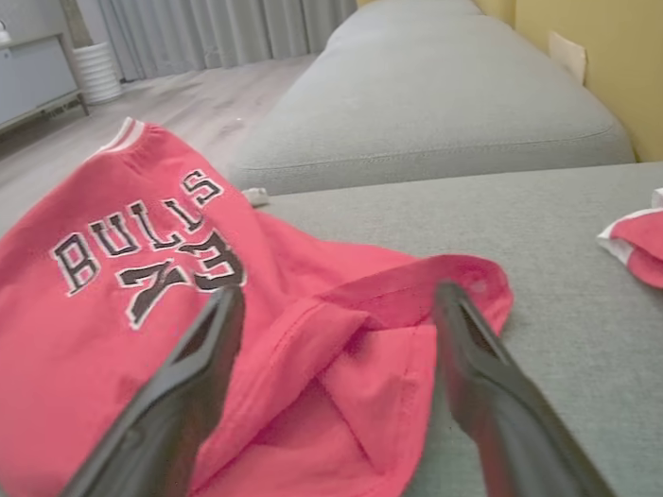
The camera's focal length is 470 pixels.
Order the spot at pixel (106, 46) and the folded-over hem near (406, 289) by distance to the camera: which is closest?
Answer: folded-over hem near (406, 289)
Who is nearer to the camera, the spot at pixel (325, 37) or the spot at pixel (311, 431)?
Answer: spot at pixel (311, 431)
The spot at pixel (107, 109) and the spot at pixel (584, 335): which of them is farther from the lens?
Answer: spot at pixel (107, 109)
